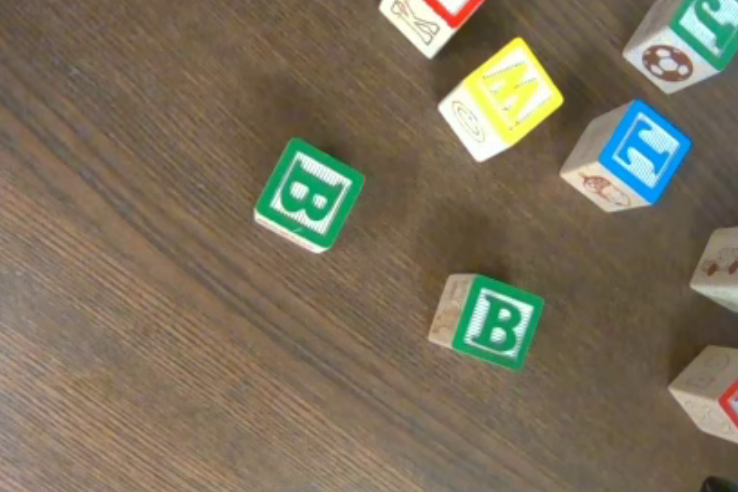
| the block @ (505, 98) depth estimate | 21.6 centimetres |
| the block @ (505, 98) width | 3.9 centimetres |
